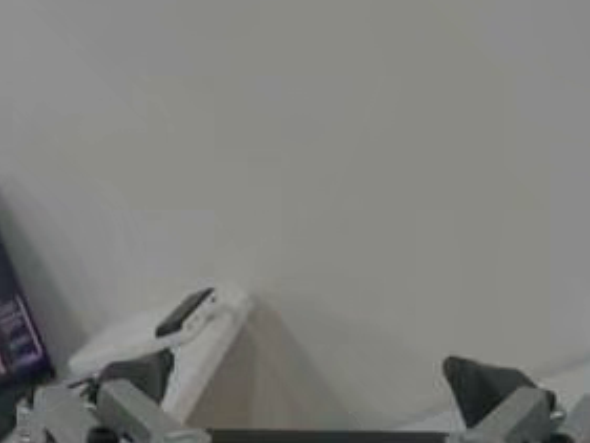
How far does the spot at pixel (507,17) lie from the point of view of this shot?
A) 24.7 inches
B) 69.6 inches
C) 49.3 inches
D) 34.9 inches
A
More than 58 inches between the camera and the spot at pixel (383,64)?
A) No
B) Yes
A
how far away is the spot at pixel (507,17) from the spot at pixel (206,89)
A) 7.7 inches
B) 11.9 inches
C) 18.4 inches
B
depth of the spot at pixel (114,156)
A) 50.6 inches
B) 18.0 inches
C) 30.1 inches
C
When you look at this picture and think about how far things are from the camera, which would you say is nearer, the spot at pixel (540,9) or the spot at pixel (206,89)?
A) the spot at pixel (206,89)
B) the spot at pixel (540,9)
B
